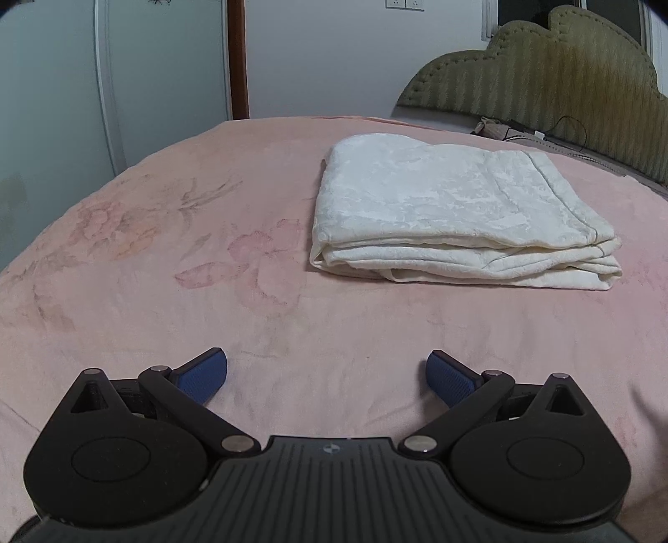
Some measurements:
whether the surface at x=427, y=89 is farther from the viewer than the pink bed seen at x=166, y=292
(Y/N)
Y
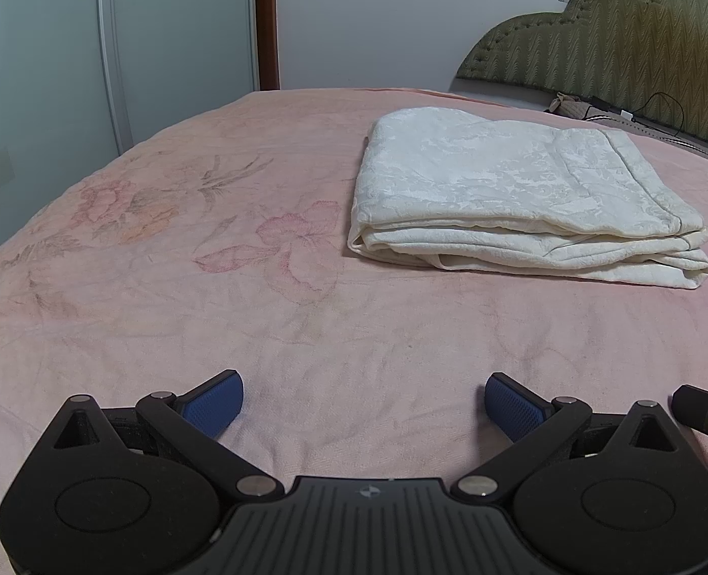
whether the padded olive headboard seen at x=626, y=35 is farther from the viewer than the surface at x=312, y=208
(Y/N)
Y
